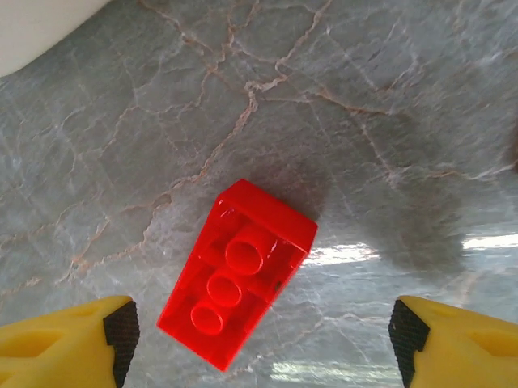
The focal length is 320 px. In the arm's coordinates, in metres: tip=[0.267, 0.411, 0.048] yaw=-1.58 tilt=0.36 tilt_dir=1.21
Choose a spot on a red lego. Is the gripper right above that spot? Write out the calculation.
Red lego: pixel (239, 275)
Where the gripper would land: (271, 294)
Offset right in the picture ≈ -0.012 m
Offset up in the picture ≈ 0.004 m
Picture right, in the arm's axes = (cos(yaw), sin(yaw)) = (cos(-1.58), sin(-1.58)) = (-0.009, -1.000)
Picture up, in the arm's axes = (-sin(yaw), cos(yaw)) = (1.000, -0.009)
Move = offset right × picture right + offset up × picture up = -0.012 × (-0.009, -1.000) + 0.004 × (1.000, -0.009) = (0.004, 0.012) m
Target = tip + move = (0.267, 0.411) + (0.004, 0.012) = (0.271, 0.423) m
Distance to move = √(0.004² + 0.012²) = 0.013 m
Lined up (within 0.02 m)? 0.013 < 0.02, so yes
